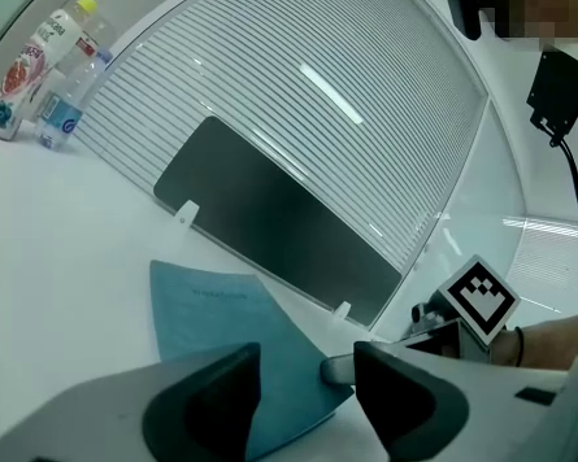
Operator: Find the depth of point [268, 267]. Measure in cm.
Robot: about 50.4 cm
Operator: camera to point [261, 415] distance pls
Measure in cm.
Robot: about 10.1 cm
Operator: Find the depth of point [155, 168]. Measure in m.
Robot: about 0.444 m
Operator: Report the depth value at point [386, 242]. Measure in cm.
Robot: about 64.1 cm
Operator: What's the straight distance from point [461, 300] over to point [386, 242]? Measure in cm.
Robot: about 56.8 cm
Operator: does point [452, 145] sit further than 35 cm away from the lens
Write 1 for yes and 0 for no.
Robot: 1
